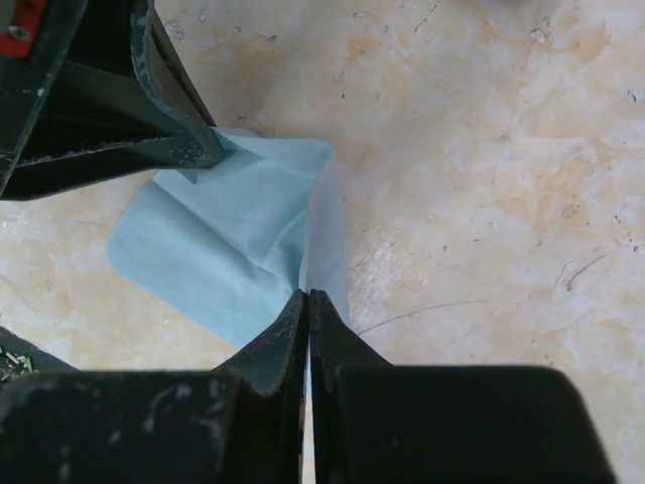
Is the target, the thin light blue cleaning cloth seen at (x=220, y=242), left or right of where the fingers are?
left

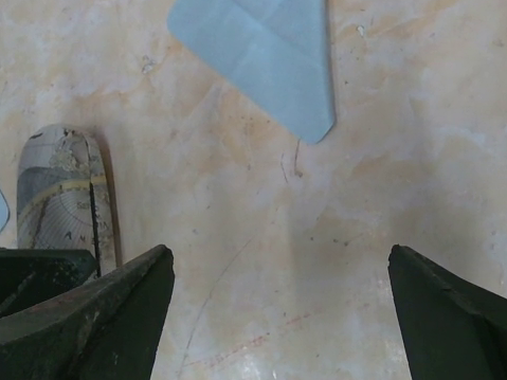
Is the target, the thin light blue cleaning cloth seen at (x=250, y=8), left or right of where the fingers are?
left

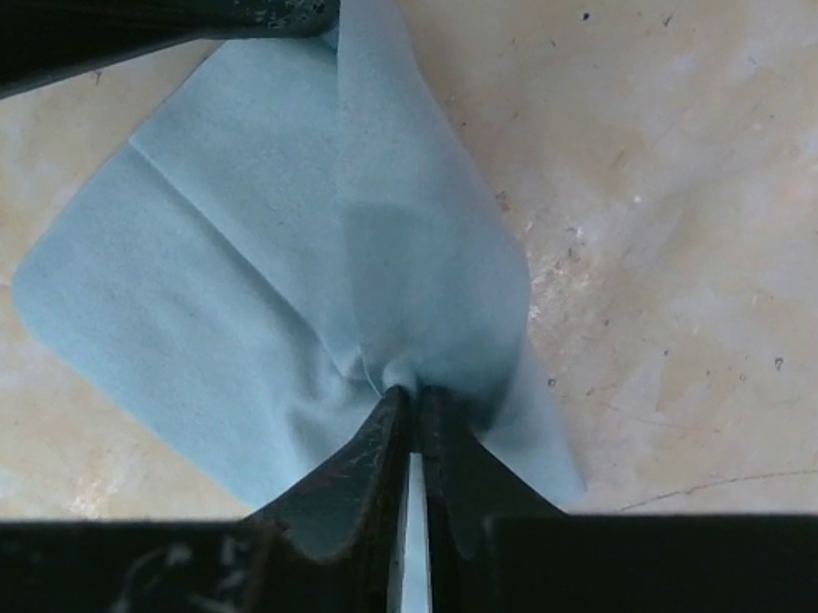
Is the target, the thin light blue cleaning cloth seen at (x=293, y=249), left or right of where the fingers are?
left

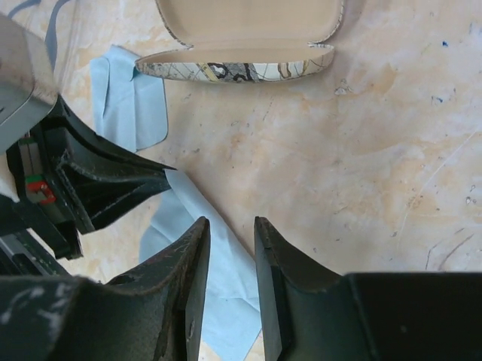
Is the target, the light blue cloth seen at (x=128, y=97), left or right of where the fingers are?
left

